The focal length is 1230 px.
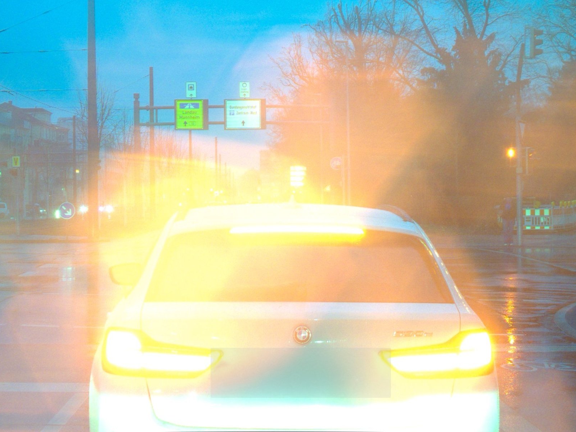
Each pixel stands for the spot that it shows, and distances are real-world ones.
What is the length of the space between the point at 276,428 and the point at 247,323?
0.42m

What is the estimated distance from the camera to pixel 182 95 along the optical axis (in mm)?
69057

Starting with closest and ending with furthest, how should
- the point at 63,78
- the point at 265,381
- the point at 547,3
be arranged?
1. the point at 265,381
2. the point at 547,3
3. the point at 63,78

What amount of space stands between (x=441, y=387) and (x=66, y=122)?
134 ft

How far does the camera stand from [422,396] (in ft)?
16.0

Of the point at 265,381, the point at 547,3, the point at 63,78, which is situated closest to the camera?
the point at 265,381

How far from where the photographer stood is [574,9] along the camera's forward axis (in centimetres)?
1653

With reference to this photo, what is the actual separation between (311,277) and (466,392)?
76 centimetres

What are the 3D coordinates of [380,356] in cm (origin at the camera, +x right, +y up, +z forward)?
(36, -55, 487)

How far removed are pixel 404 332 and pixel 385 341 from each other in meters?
0.08

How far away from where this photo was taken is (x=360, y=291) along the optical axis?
4878mm

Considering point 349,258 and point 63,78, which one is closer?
point 349,258

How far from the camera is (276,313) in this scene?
4859 millimetres

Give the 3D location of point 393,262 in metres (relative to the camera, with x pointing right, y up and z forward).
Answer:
(0.42, -0.19, 4.94)

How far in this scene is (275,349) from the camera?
485 centimetres

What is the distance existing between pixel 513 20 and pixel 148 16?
5340cm

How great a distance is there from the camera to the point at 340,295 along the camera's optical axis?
16.0 feet

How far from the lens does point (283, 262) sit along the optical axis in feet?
16.2

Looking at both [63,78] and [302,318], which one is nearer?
[302,318]

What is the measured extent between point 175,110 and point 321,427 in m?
64.9

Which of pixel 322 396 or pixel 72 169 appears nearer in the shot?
pixel 322 396

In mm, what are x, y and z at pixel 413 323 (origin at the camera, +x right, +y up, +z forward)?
(497, -422, 4901)

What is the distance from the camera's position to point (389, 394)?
4881mm
